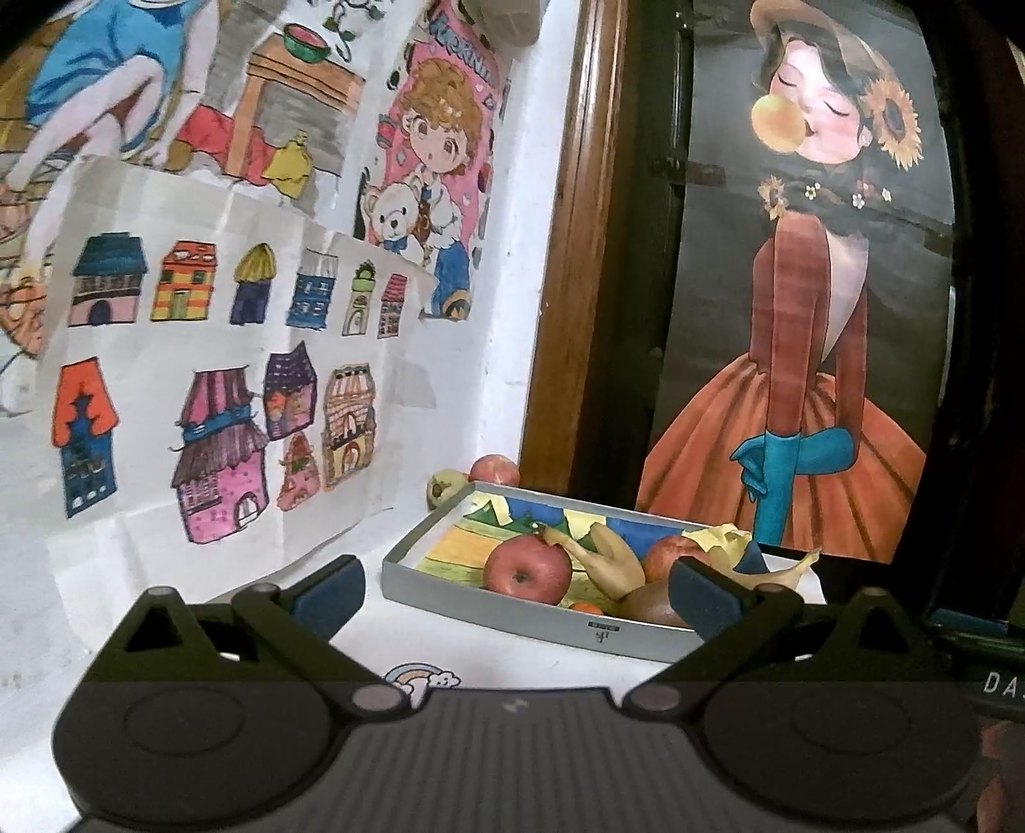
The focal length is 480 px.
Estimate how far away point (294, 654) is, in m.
0.07
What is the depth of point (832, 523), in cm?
77.7
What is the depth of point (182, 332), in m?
0.22
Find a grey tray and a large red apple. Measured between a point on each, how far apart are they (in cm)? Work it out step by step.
Grey tray: pixel (660, 643), depth ~ 32.8 cm
Large red apple: pixel (524, 568), depth ~ 35.7 cm
Offset in the image plane ~ 11.8 cm
Depth offset = 35.7 - 32.8 = 2.9 cm
Total distance = sqrt(offset in the image plane**2 + depth offset**2) = sqrt(11.8**2 + 2.9**2) = 12.2 cm
